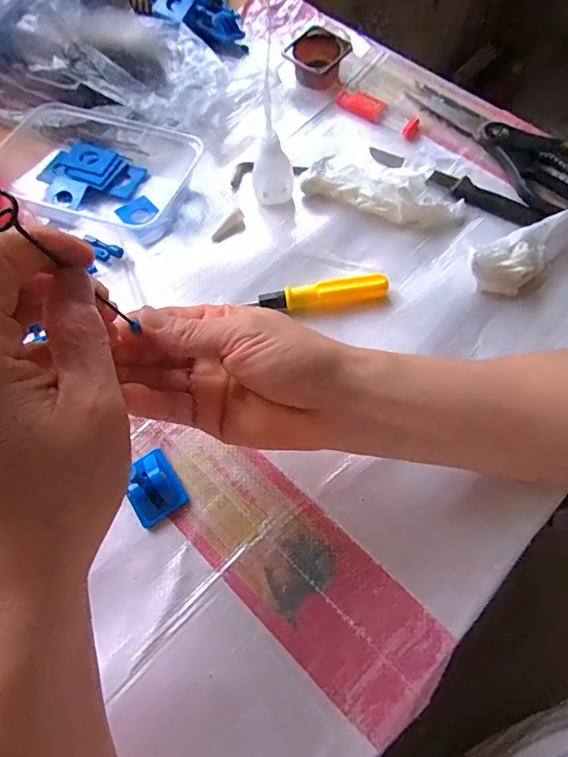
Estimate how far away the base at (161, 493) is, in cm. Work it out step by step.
Opposite edges: (135, 460), (169, 516)
True span: about 4.4 cm
Span in pixels = sqrt((169 - 135)^2 + (516 - 460)^2) = 66 px
Focal length: about 450 px
Depth = focal length * true span / span in pixels = 450 * 4.4 / 66 = 30.0 cm
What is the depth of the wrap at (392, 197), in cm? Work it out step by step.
Opposite edges: (303, 173), (464, 216)
True span: about 14.0 cm
Span in pixels = sqrt((464 - 303)^2 + (216 - 173)^2) = 167 px
Depth = focal length * true span / span in pixels = 450 * 14.0 / 167 = 37.7 cm
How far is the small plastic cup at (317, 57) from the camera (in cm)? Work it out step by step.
Opposite edges: (282, 51), (337, 79)
True span: about 6.1 cm
Span in pixels = sqrt((337 - 282)^2 + (79 - 51)^2) = 62 px
Depth = focal length * true span / span in pixels = 450 * 6.1 / 62 = 44.3 cm
